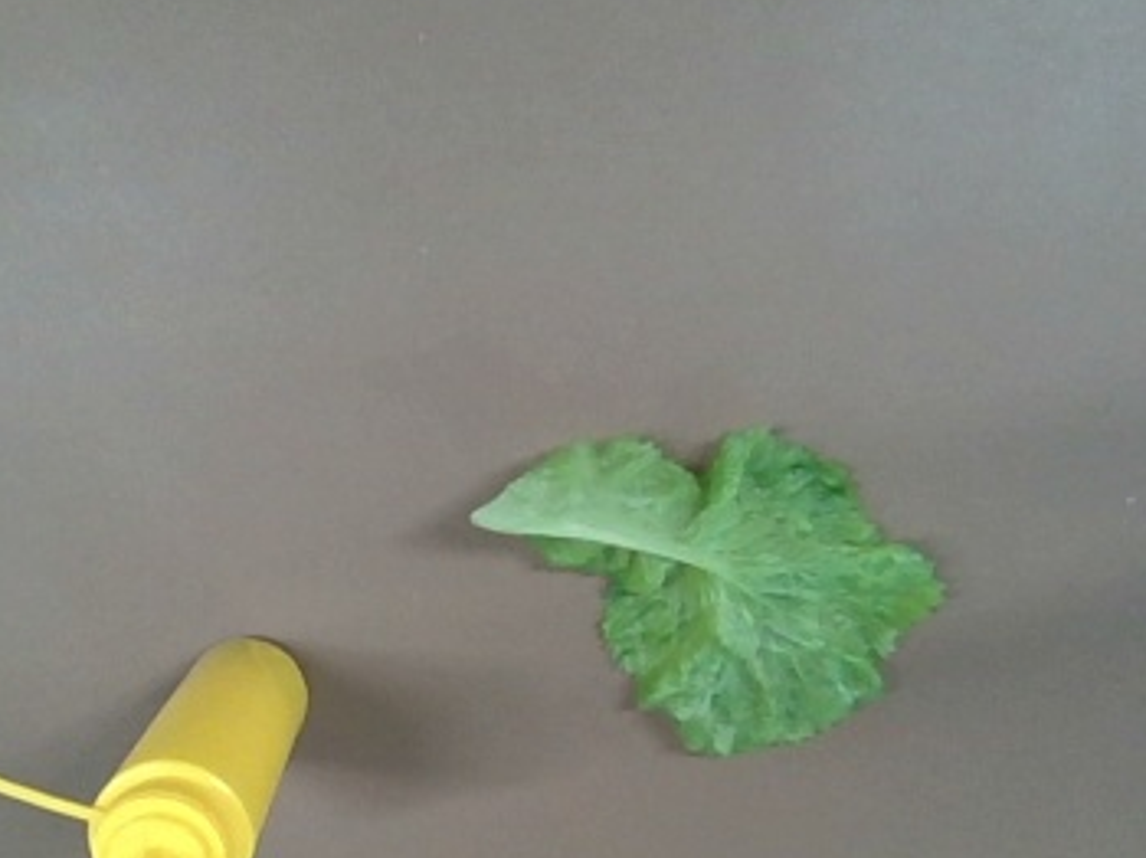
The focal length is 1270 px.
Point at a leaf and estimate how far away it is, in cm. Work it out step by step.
Position in the image: (761, 600)
Opposite edges: (609, 439), (854, 708)
Apparent span = √((854 - 609)² + (708 - 439)²) = 364 px
Real span ≈ 14.0 cm
Distance = focal length × real span / apparent span = 1270 × 14.0 / 364 = 48.8 cm
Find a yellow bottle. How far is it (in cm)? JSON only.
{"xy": [181, 813], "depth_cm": 35.4}
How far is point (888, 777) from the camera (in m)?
0.496
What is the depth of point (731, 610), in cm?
46.3
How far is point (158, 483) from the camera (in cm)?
48.0
